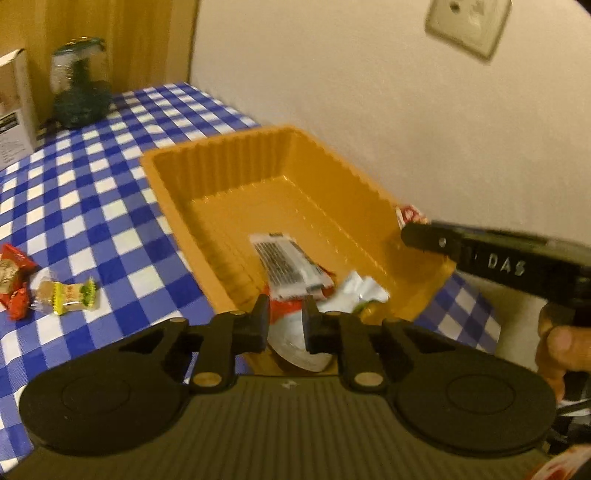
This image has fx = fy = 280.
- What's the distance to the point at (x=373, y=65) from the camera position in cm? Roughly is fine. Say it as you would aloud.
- twenty-nine centimetres
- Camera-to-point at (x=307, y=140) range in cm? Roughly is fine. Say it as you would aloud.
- thirty-three centimetres
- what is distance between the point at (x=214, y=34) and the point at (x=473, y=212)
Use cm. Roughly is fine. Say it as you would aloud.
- fifty-eight centimetres
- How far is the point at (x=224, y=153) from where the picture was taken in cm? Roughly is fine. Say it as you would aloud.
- thirty centimetres
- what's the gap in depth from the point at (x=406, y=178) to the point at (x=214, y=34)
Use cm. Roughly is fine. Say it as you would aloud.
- fourteen centimetres
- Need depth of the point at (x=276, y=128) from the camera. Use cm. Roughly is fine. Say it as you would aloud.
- thirty-three centimetres
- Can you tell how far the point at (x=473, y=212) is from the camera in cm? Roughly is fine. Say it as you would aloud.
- twenty-seven centimetres
